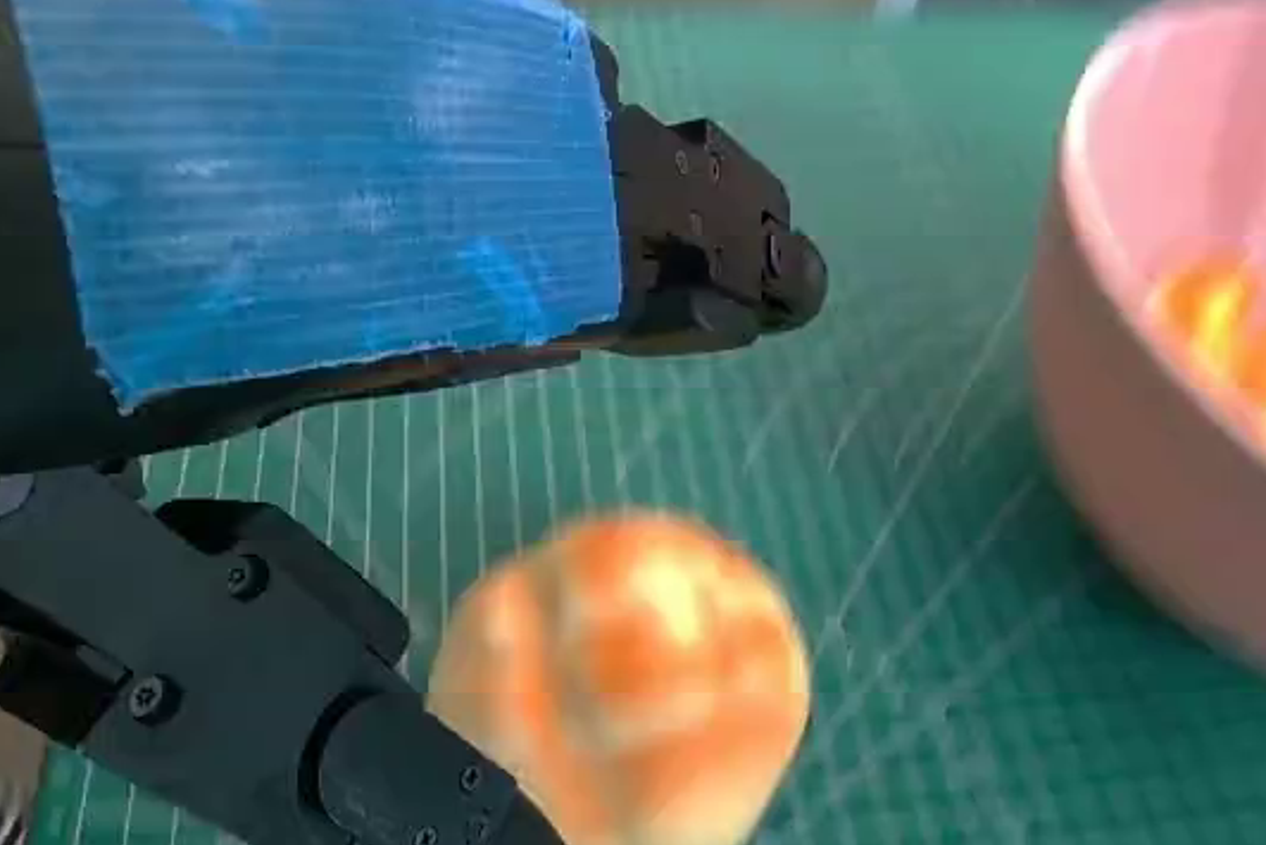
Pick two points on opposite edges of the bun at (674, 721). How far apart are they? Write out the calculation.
True size ≈ 6.6 cm
Edge pixels: (519, 553), (762, 815)
Size in pixels = √((762 − 519)² + (815 − 553)²) = 357 px
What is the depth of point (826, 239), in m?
0.30
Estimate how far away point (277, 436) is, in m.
0.24
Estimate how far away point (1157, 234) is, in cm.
25.5
